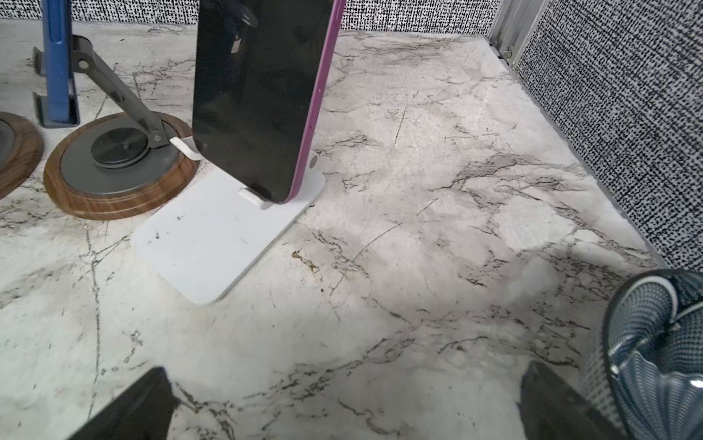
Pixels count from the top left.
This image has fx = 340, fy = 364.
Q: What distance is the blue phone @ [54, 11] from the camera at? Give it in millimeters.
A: Close to 121 mm.
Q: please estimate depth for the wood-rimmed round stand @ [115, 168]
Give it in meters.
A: Approximately 0.207 m.
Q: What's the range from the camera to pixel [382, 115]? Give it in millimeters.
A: Estimated at 289 mm.
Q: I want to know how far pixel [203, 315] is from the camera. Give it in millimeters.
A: The camera is 175 mm from pixel [203, 315].
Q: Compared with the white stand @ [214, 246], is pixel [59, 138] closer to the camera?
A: No
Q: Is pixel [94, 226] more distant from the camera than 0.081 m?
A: Yes
